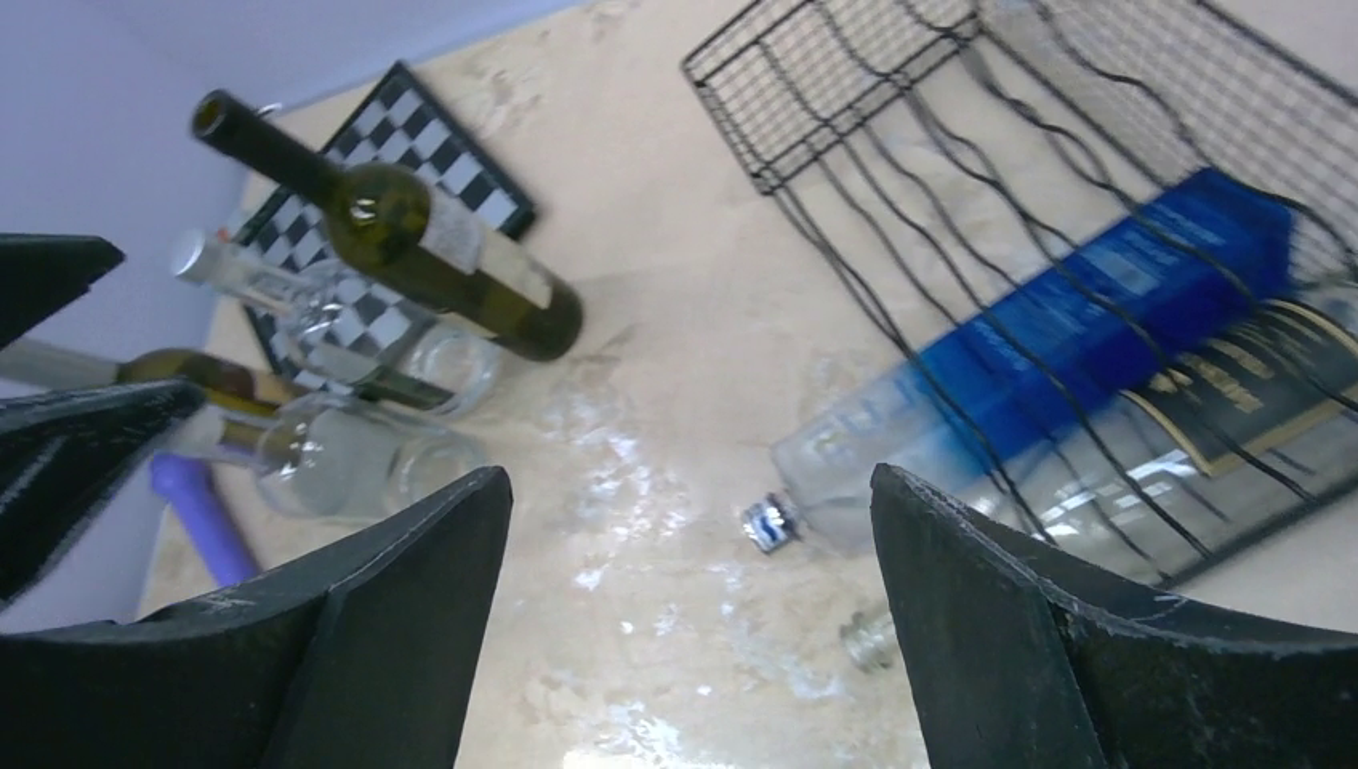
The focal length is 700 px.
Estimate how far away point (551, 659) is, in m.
0.510
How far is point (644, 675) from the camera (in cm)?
47.7
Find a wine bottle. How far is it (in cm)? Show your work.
Position in the image: (407, 236)
Endpoints: (197, 106), (575, 338)
Size in pixels = √((575 − 197)² + (338 − 106)²) = 444 px
True size ≈ 28.8 cm
Distance from the camera = focal length × true size ÷ size in pixels = 700 × 28.8 ÷ 444 = 45.4 cm
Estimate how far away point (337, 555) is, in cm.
10.3
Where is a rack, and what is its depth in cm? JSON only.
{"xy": [955, 128], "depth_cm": 49.1}
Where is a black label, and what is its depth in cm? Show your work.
Position in the image: (1251, 385)
Endpoints: (1221, 335), (1285, 439)
Size in pixels = √((1285 − 1221)² + (439 − 335)²) = 122 px
True size ≈ 5.5 cm
Distance from the camera = focal length × true size ÷ size in pixels = 700 × 5.5 ÷ 122 = 31.6 cm
